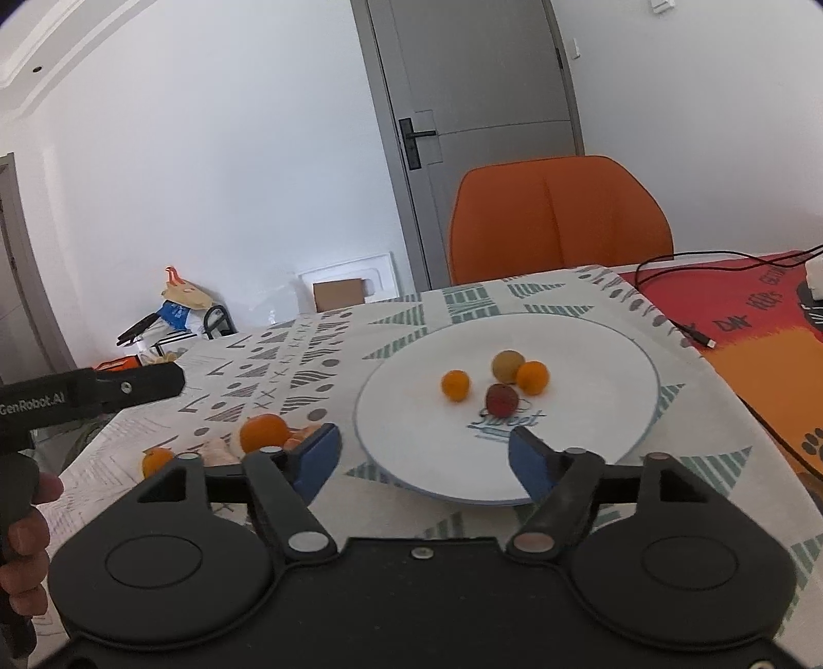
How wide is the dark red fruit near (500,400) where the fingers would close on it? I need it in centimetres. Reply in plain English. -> It's about 2.4 cm across.
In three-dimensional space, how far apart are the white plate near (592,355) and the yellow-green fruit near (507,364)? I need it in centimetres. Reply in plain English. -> I get 6.7 cm.
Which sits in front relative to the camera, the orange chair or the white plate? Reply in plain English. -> The white plate is nearer.
